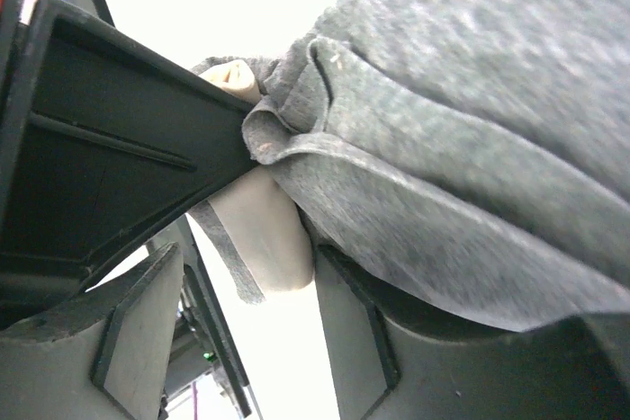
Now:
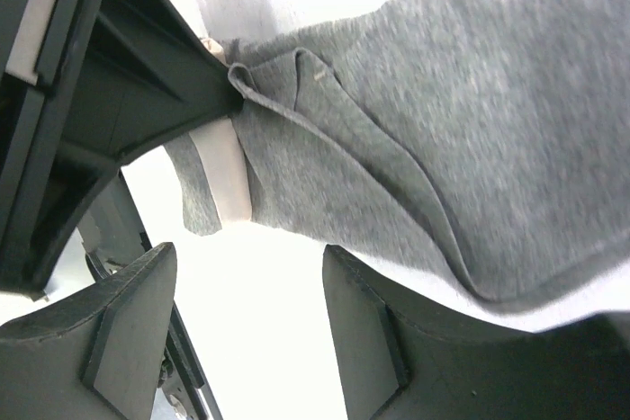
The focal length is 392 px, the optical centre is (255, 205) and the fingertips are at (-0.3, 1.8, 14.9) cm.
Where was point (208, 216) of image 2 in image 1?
[246, 286]
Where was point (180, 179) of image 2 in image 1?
[215, 246]
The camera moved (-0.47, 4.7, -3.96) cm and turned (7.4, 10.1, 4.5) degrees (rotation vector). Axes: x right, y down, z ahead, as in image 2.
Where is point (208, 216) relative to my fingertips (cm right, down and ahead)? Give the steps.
Match in image 1: (246, 286)
Lens distortion: small
With the camera's turn undone = (246, 286) rotated by (-7.4, -10.1, -4.5) degrees = (183, 346)
Disparity in y = 346 - 216 = 130 px
Pixels from centre = 346 - 205 = 141 px
Depth = (focal length * move down - pixels from centre * move ahead) / disparity = (392 * 4.7 - 141 * (-3.96)) / 130 = (1842.4 - (-558.36)) / 130 = 2400.76 / 130 = 18.5 cm
Right of the camera = (x - centre x) * depth / focal length = (208 - 255) * 18.5 / 392 = -2.2 cm
Down from the camera = (y - centre y) * depth / focal length = (216 - 205) * 18.5 / 392 = 0.5 cm
From the fingertips = (right, down, depth) - fingertips = (-2.2, 0.5, 18.5) - (-0.3, 1.8, 14.9) = (-1.9, -1.3, 3.6) cm
Between the fingers? no
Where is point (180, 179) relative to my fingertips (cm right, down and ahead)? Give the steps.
Match in image 1: (215, 246)
Lens distortion: small
With the camera's turn undone = (215, 246) rotated by (-7.4, -10.1, -4.5) degrees = (147, 307)
Disparity in y = 307 - 179 = 128 px
Pixels from centre = 307 - 205 = 102 px
Depth = (focal length * move down - pixels from centre * move ahead) / disparity = (392 * 4.7 - 102 * (-3.96)) / 128 = (1842.4 - (-403.92)) / 128 = 2246.32 / 128 = 17.5 cm
Right of the camera = (x - centre x) * depth / focal length = (180 - 255) * 17.5 / 392 = -3.3 cm
Down from the camera = (y - centre y) * depth / focal length = (179 - 205) * 17.5 / 392 = -1.2 cm
From the fingertips = (right, down, depth) - fingertips = (-3.3, -1.2, 17.5) - (-0.3, 1.8, 14.9) = (-3.0, -3.0, 2.6) cm
Between the fingers? no
